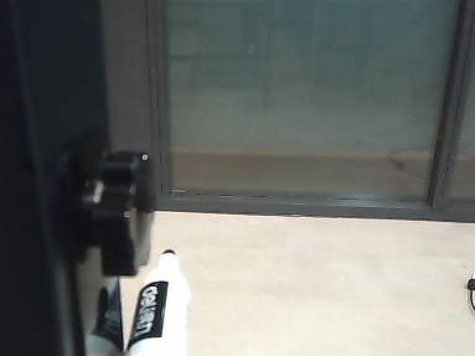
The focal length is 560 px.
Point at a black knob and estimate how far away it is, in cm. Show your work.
Pixel: (119, 201)
Edge pixels: (119, 153), (119, 274)
Apparent size = 274 - 153 = 121 px
Physical size ≈ 2.2 cm
Depth = focal length × physical size / apparent size = 560 × 2.2 / 121 = 10.2 cm
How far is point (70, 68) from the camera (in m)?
0.09
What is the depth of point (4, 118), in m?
0.08
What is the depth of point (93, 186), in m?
0.10
